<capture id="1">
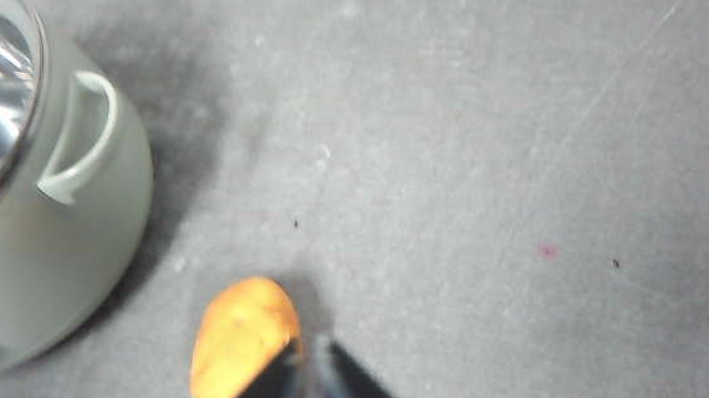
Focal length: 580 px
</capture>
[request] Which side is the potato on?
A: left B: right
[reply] A: left
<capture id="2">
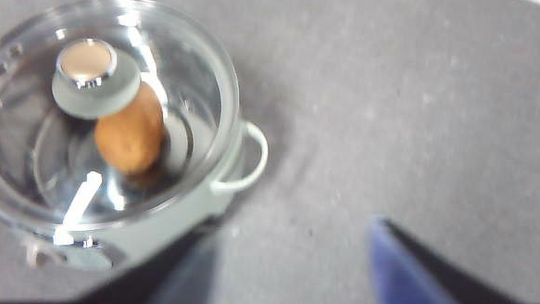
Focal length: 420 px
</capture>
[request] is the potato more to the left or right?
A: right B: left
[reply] B: left
